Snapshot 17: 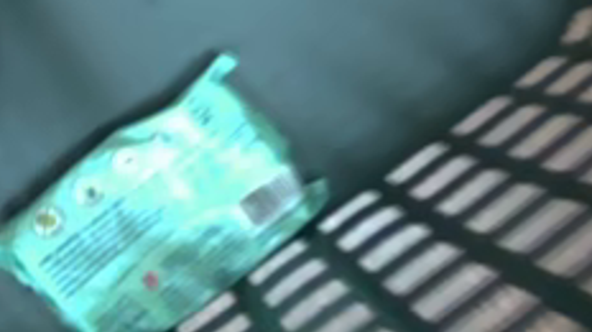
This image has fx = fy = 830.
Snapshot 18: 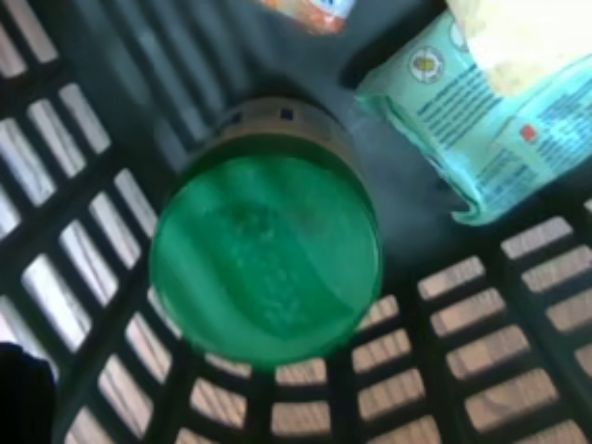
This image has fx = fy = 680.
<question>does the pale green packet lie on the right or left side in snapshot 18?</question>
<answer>right</answer>
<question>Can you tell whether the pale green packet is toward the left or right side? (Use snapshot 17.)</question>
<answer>left</answer>
